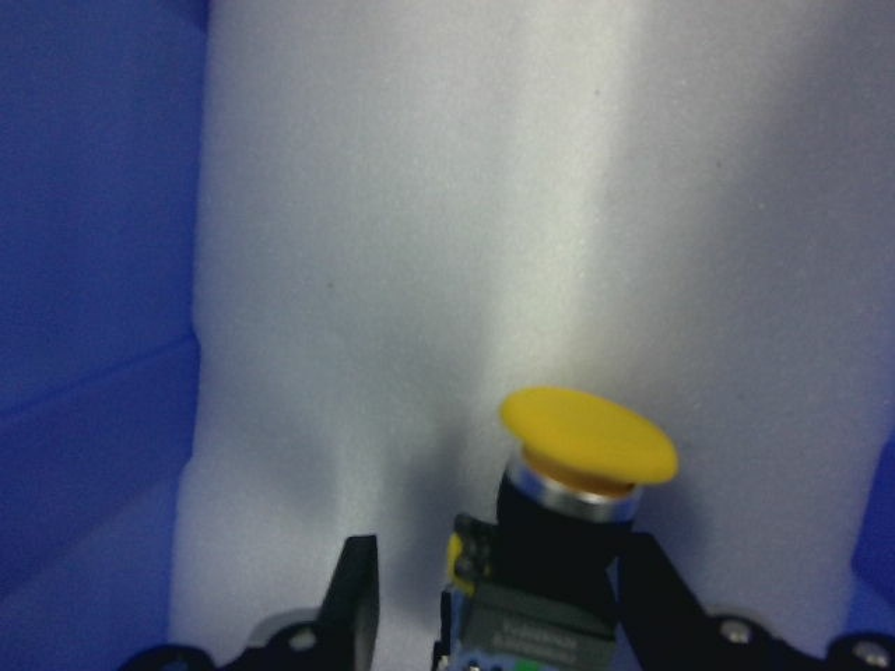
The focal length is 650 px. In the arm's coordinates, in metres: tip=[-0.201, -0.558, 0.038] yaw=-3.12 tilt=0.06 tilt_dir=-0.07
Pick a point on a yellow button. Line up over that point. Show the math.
Yellow button: pixel (585, 441)
Spot straight below the gripper: (498, 569)
Gap right in the image ≈ 0.020 m
Gap up in the image ≈ 0.036 m
Image right, in the arm's axes = (cos(yaw), sin(yaw)) = (cos(-3.12), sin(-3.12)) = (-1.000, -0.022)
Image up, in the arm's axes = (-sin(yaw), cos(yaw)) = (0.022, -1.000)
Move = gap right * image right + gap up * image up = 0.020 * (-1.000, -0.022) + 0.036 * (0.022, -1.000) = (-0.019, -0.036) m
Target = tip + move = (-0.201, -0.558) + (-0.019, -0.036) = (-0.220, -0.594) m
Length of the move = sqrt((-0.019)^2 + (-0.036)^2) = 0.041 m
Lined up before moving (within 0.02 m)? 0.041 >= 0.02, so no
